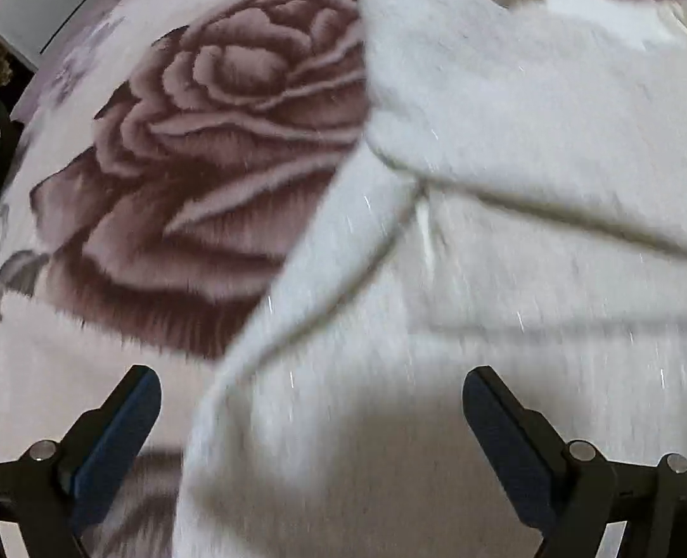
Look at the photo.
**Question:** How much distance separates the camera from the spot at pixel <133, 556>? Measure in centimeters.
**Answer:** As far as I can tell, the spot at pixel <133, 556> is 17.8 cm from the camera.

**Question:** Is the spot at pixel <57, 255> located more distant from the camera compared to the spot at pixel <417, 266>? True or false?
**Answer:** True

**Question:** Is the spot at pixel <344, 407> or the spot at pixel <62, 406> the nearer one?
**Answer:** In the depth comparison of the spot at pixel <344, 407> and the spot at pixel <62, 406>, the closer one is the spot at pixel <344, 407>.

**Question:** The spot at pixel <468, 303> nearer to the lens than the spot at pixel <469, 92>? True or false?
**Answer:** True

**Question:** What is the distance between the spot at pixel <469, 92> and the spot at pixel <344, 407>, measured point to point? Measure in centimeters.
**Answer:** The real-world distance between the spot at pixel <469, 92> and the spot at pixel <344, 407> is approximately 20.3 cm.

